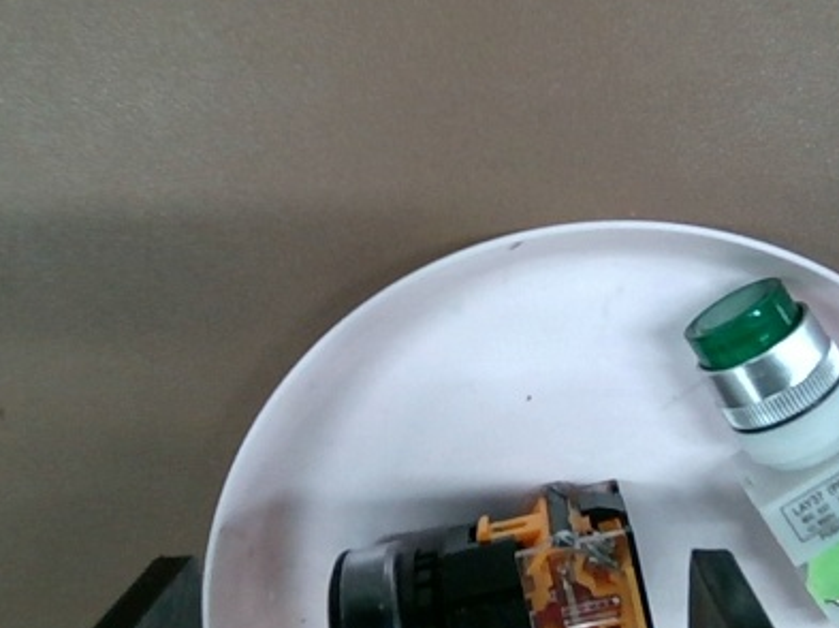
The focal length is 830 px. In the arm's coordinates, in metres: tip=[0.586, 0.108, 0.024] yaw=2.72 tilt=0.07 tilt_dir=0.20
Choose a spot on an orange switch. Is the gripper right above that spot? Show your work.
Orange switch: at (496, 603)
Going straight down, the gripper lands at: (458, 538)
Gap right in the picture ≈ 0.009 m
Gap up in the picture ≈ -0.009 m
Picture right, in the arm's axes = (cos(yaw), sin(yaw)) = (cos(2.72), sin(2.72)) = (-0.912, 0.409)
Picture up, in the arm's axes = (-sin(yaw), cos(yaw)) = (-0.409, -0.912)
Move = gap right × picture right + gap up × picture up = 0.009 × (-0.912, 0.409) + (-0.009) × (-0.409, -0.912) = (-0.005, 0.012) m
New position = tip + move = (0.586, 0.108) + (-0.005, 0.012) = (0.581, 0.120) m
Distance to move = √((-0.005)² + 0.012²) = 0.013 m
Lined up (within 0.02 m)? 0.013 < 0.02, so yes
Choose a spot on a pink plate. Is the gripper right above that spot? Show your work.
Pink plate: at (455, 381)
Going straight down, the gripper lands at: (458, 538)
Gap right in the picture ≈ -0.001 m
Gap up in the picture ≈ 0.030 m
Picture right, in the arm's axes = (cos(yaw), sin(yaw)) = (cos(2.72), sin(2.72)) = (-0.912, 0.409)
Picture up, in the arm's axes = (-sin(yaw), cos(yaw)) = (-0.409, -0.912)
Move = gap right × picture right + gap up × picture up = -0.001 × (-0.912, 0.409) + 0.030 × (-0.409, -0.912) = (-0.011, -0.028) m
New position = tip + move = (0.586, 0.108) + (-0.011, -0.028) = (0.575, 0.080) m
Distance to move = √((-0.011)² + (-0.028)²) = 0.030 m
Lined up (within 0.02 m)? 0.030 ≥ 0.02, so no
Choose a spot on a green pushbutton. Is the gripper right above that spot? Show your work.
Green pushbutton: at (816, 453)
Going straight down, the gripper lands at: (458, 538)
Gap right in the picture ≈ 0.073 m
Gap up in the picture ≈ 0.022 m
Picture right, in the arm's axes = (cos(yaw), sin(yaw)) = (cos(2.72), sin(2.72)) = (-0.912, 0.409)
Picture up, in the arm's axes = (-sin(yaw), cos(yaw)) = (-0.409, -0.912)
Move = gap right × picture right + gap up × picture up = 0.073 × (-0.912, 0.409) + 0.022 × (-0.409, -0.912) = (-0.076, 0.010) m
New position = tip + move = (0.586, 0.108) + (-0.076, 0.010) = (0.510, 0.118) m
Distance to move = √((-0.076)² + 0.010²) = 0.077 m
Lined up (within 0.02 m)? 0.077 ≥ 0.02, so no
